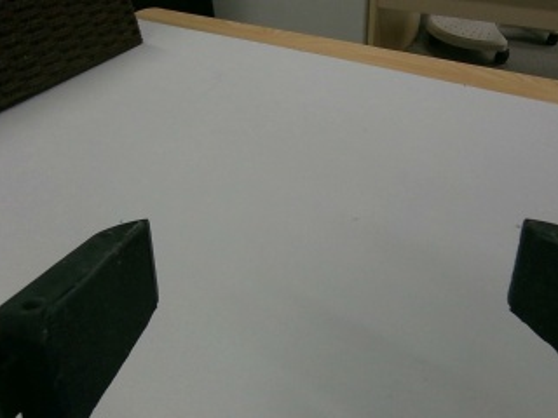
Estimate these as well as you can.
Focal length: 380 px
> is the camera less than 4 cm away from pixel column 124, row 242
No.
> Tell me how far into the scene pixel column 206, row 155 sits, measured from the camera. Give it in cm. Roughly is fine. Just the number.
33
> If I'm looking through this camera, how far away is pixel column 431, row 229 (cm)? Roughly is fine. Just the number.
25
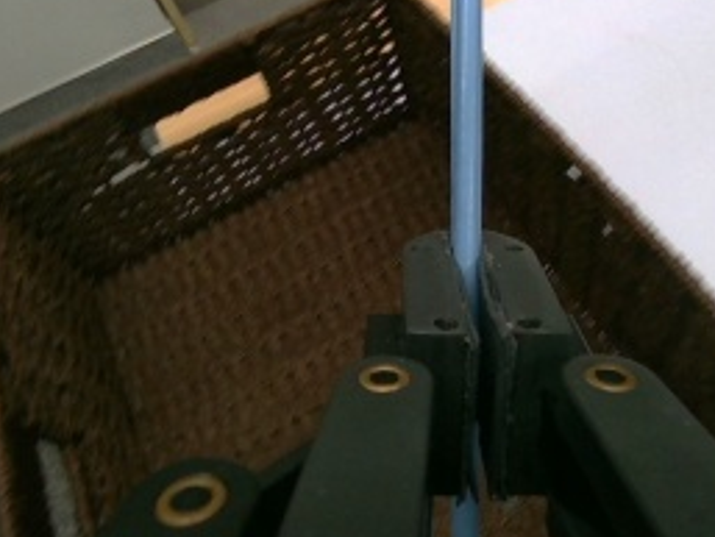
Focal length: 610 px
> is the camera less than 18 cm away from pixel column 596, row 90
No.
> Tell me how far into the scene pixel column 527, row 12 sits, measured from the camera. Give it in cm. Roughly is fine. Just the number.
47
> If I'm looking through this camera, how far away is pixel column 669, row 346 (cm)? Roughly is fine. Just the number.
25
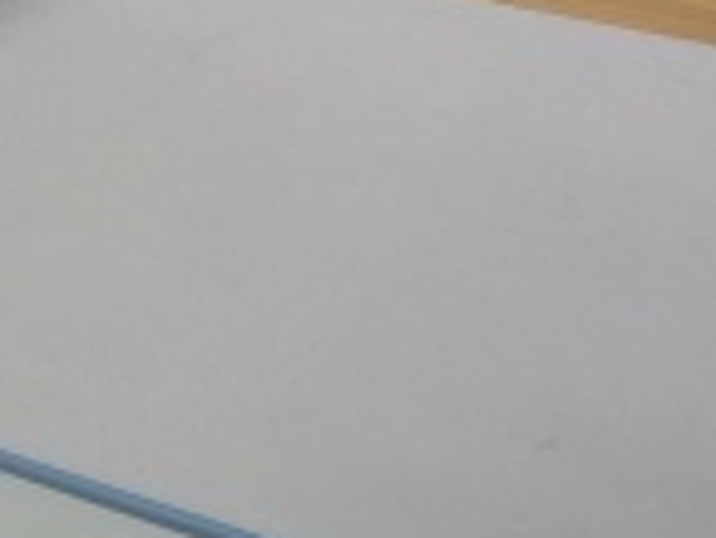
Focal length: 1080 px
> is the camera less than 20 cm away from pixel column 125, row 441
No.
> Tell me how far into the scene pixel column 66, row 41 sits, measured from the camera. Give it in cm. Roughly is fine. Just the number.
50
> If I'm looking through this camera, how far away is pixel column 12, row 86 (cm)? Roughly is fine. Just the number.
47
